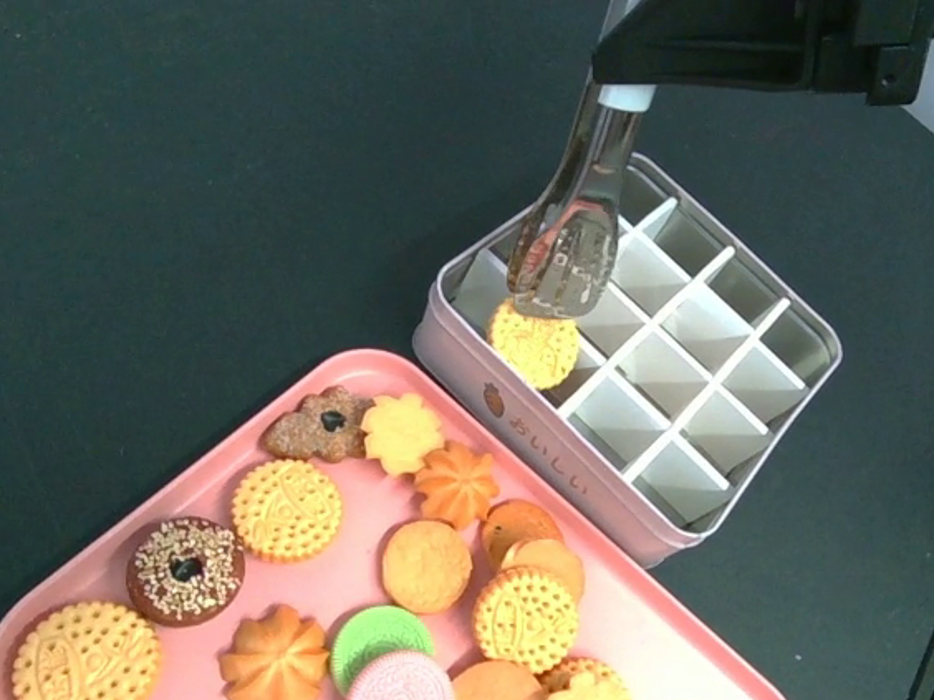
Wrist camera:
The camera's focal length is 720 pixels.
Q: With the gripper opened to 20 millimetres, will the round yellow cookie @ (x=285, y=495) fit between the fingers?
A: no
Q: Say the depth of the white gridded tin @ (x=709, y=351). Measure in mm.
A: I'd say 414 millimetres.
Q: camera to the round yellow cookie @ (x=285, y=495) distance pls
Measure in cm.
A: 31.8 centimetres.
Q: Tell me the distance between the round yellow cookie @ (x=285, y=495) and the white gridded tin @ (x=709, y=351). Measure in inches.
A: My estimate is 9.5 inches.
